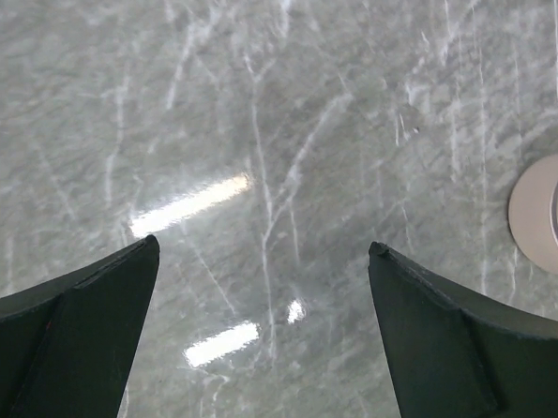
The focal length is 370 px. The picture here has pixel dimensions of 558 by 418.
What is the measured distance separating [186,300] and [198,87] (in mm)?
195

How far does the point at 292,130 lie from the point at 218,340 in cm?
20.2

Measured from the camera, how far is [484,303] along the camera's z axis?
8.6 centimetres

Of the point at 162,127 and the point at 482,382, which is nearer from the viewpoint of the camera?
the point at 482,382

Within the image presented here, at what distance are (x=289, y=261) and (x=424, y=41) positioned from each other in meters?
0.242

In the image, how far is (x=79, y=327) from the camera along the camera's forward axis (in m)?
0.091

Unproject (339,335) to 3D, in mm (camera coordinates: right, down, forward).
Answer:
(55, 115, 334)

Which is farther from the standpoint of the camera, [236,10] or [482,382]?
[236,10]

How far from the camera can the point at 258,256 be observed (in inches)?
13.15

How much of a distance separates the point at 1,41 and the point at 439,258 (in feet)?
1.480

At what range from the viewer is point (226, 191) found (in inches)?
13.17

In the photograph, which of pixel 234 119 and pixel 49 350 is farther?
pixel 234 119

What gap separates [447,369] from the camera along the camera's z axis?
0.264ft

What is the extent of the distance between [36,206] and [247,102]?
8.45 inches

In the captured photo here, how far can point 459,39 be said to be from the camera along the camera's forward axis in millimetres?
343

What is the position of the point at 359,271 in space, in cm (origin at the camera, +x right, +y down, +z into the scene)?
(7.4, 5.7, 33.6)

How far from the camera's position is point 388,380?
0.335 meters

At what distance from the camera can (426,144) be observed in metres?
0.340

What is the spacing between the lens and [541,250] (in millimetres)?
308

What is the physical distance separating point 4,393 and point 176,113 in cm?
29.7

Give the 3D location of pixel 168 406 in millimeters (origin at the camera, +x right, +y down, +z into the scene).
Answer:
(-100, 178, 329)
